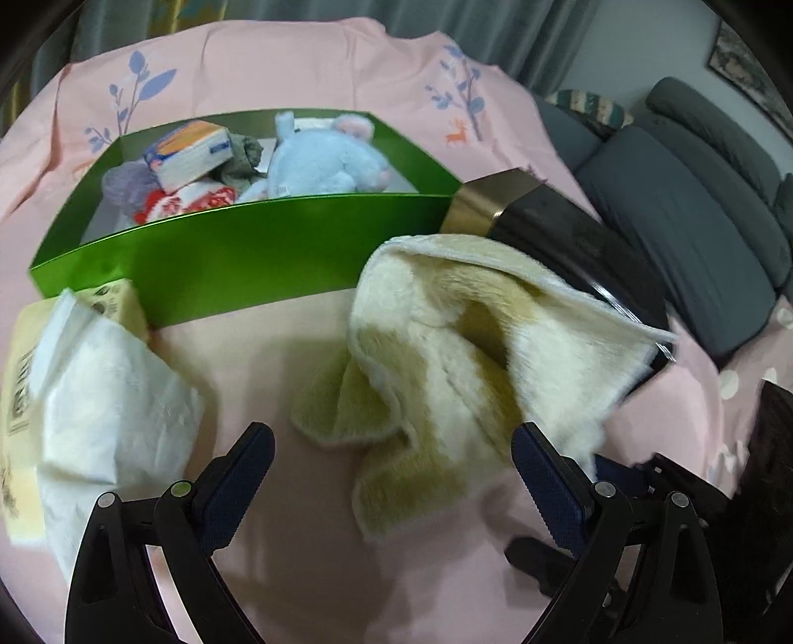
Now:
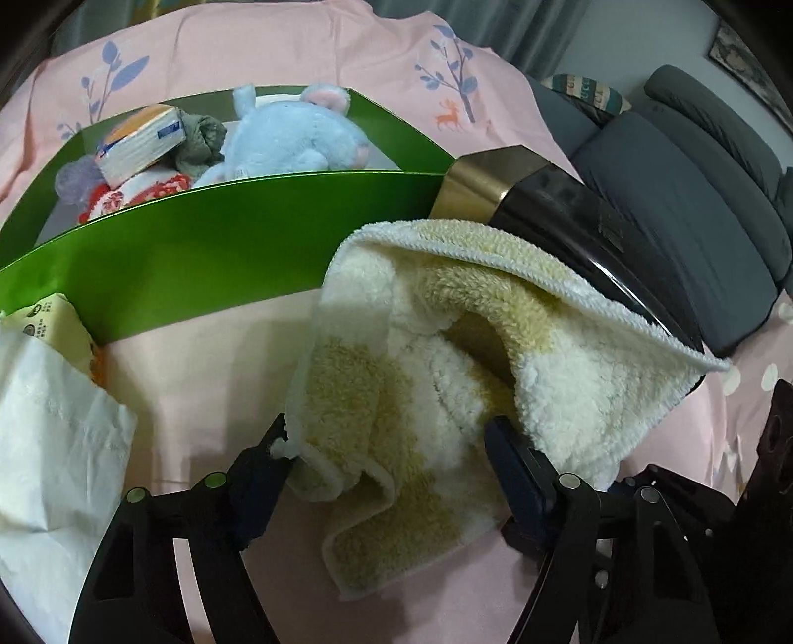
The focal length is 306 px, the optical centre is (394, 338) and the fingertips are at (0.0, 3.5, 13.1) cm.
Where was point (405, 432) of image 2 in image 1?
[420, 405]
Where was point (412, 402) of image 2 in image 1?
[426, 380]
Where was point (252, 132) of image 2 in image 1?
[293, 154]
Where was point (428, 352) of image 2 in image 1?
[438, 341]
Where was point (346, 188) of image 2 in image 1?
[373, 207]
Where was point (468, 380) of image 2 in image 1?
[471, 362]
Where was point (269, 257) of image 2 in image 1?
[310, 260]
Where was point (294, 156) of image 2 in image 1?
[328, 177]
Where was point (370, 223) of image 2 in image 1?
[397, 236]
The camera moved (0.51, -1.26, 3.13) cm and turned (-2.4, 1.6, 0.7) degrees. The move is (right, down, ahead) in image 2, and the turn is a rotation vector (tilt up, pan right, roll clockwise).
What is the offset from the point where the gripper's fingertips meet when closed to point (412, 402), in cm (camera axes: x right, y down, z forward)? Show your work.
Match in image 1: (426, 380)
Lens distortion: small
Without the rotation = (426, 380) rotated by (2.4, -1.6, -0.7) degrees = (418, 367)
Shift in y = 367 - 402 = -35 px
Pixels from centre = 367 - 338 = 29 px
Depth = (focal length × move down - pixels from centre × move ahead) / shift = (306 × (-1.26) - 29 × 3.13) / (-35) = (-385.56 - 90.77) / (-35) = -476.33 / (-35) = 13.6 cm
Right of the camera = (x - centre x) × depth / focal length = (412 - 394) × 13.6 / 306 = 0.8 cm
Down from the camera = (y - centre y) × depth / focal length = (402 - 338) × 13.6 / 306 = 2.8 cm
From the fingertips = (right, down, depth) - fingertips = (0.8, 2.8, 13.6) - (0.0, 3.5, 13.1) = (0.8, -0.7, 0.5) cm
Between the fingers? maybe
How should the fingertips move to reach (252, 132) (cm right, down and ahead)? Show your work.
Match in image 1: (293, 154)
Lens distortion: too large to triangulate
Depth by eye ≈ 11.7 cm
Right of the camera ≈ -7.2 cm
Down from the camera ≈ -10.5 cm
From the fingertips = (right, down, depth) - fingertips = (-7.2, -10.5, 11.7) - (0.0, 3.5, 13.1) = (-7.2, -14.0, -1.4) cm
Between the fingers? no
